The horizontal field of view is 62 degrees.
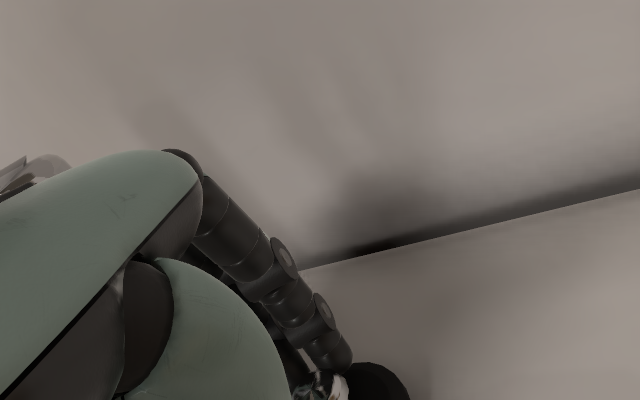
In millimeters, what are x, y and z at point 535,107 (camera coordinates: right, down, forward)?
(94, -40, 229)

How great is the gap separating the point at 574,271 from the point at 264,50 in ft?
0.55

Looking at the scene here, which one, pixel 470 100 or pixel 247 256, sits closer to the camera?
pixel 247 256

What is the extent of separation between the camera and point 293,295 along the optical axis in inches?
6.60

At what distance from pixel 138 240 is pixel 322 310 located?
0.10 meters

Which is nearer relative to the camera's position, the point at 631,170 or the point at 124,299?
the point at 124,299

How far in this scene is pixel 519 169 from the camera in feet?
0.83

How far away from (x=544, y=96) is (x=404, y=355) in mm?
126

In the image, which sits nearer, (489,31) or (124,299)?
(124,299)

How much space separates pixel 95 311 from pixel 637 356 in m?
0.17

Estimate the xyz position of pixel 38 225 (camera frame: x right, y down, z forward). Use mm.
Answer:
(-41, 4, 77)

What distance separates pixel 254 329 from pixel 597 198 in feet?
0.69

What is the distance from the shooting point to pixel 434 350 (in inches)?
8.75

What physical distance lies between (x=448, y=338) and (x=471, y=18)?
132mm

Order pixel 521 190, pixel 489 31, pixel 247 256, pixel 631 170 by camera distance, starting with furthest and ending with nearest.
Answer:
pixel 521 190
pixel 631 170
pixel 489 31
pixel 247 256

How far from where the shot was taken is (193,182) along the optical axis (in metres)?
0.12

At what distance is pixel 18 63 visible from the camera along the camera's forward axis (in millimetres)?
314

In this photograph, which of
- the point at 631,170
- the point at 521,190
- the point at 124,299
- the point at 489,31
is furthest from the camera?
the point at 521,190

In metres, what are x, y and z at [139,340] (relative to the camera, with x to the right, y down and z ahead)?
(-0.028, 0.022, 0.082)

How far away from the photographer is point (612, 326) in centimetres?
18.3

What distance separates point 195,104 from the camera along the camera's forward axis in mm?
291

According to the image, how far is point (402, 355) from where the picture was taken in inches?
9.08

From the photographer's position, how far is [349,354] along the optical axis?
0.18 m
